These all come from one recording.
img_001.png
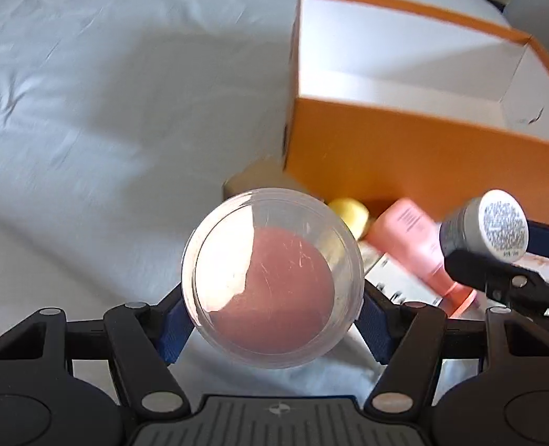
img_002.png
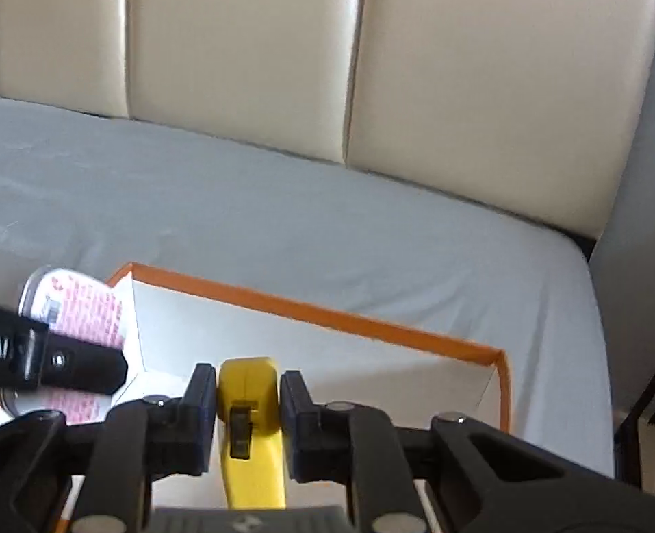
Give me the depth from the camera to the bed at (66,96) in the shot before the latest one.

Estimated at 398 mm.

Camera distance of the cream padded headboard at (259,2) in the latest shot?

772 mm or so.

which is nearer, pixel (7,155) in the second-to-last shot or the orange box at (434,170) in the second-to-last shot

Pretty sure it's the orange box at (434,170) in the second-to-last shot.

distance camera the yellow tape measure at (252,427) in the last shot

Depth: 118 mm.

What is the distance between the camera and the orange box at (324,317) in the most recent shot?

Around 354 mm.

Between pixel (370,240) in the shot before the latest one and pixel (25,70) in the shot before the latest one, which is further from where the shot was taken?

The farther one is pixel (25,70) in the shot before the latest one.

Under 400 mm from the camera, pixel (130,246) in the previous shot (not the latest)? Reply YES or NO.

YES.

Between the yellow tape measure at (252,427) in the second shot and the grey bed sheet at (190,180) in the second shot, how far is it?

I get 697 mm.

